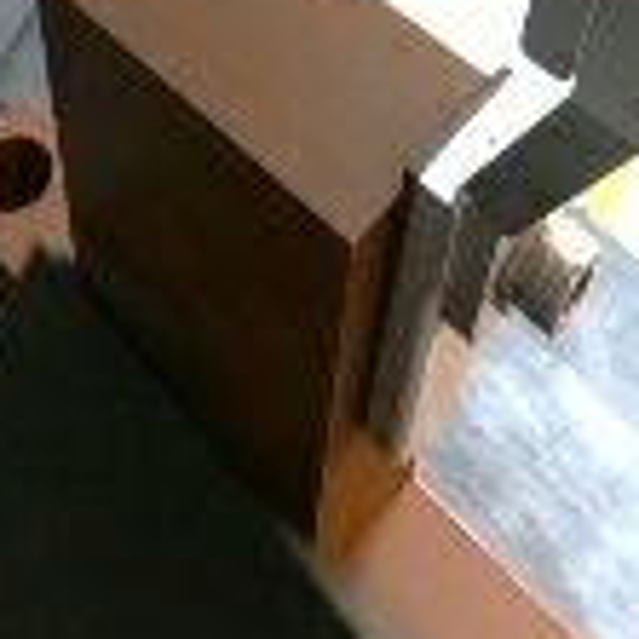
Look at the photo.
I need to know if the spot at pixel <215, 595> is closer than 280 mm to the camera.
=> yes
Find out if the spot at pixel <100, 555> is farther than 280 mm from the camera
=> no
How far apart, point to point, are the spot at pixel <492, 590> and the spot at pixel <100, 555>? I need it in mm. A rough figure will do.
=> 69
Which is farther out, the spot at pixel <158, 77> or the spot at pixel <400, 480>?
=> spot at pixel <400, 480>
